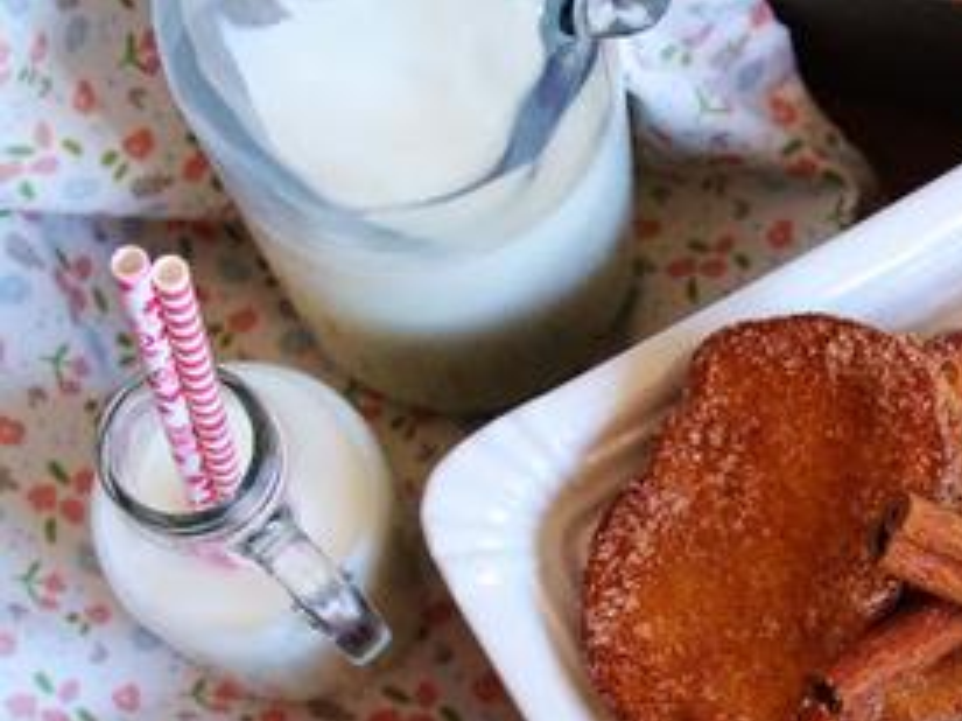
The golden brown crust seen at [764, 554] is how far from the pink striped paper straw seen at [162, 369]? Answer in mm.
153
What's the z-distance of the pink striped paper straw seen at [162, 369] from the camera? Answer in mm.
644
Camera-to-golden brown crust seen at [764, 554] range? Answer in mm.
719
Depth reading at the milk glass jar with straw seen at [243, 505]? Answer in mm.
696
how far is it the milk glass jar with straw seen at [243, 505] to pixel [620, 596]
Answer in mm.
91
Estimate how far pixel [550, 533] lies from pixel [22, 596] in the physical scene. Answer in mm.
144
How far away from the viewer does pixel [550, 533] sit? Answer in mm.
740
